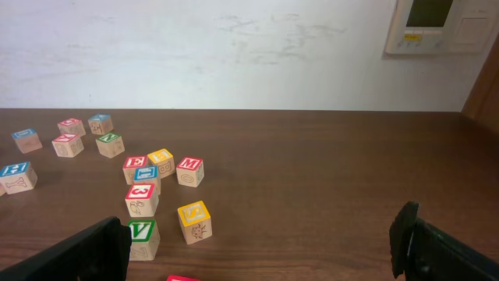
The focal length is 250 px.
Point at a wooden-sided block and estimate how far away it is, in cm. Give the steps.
Location: (26, 140)
Edges: (23, 130), (30, 151)
Apparent size = √((30 − 23)² + (151 − 130)²) = 22 px
True size ≈ 3.8 cm
Distance = focal length × true size / apparent size = 250 × 3.8 / 22 = 43.2 cm
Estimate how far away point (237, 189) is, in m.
0.372
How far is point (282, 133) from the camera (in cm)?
52.5
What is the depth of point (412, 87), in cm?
61.2
